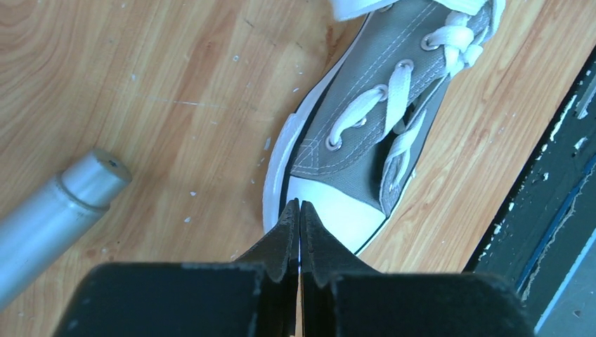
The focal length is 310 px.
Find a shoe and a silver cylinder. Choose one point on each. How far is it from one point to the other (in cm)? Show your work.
Shoe: pixel (351, 142), depth: about 15.2 cm
Silver cylinder: pixel (50, 220), depth: about 14.6 cm
Difference in the image plane: about 15.2 cm
Depth difference = 15.2 - 14.6 = 0.6 cm
Distance = sqrt(difference in the image plane^2 + depth difference^2) = sqrt(15.2^2 + 0.6^2) = 15.2 cm
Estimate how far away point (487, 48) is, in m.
0.222
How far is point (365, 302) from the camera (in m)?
0.032
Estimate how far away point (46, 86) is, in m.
0.156
